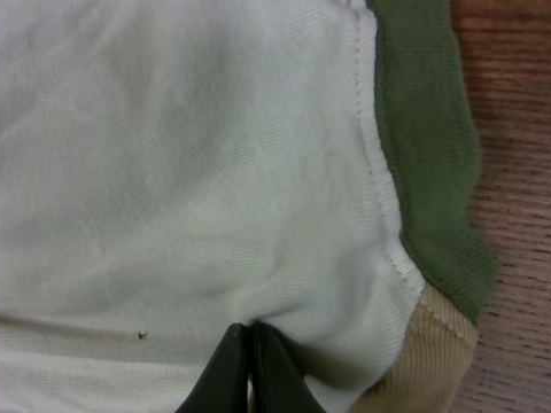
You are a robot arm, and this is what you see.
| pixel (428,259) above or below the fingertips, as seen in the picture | Above |
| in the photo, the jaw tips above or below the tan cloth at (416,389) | Above |
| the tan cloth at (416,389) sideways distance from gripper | Right by 0.037 meters |
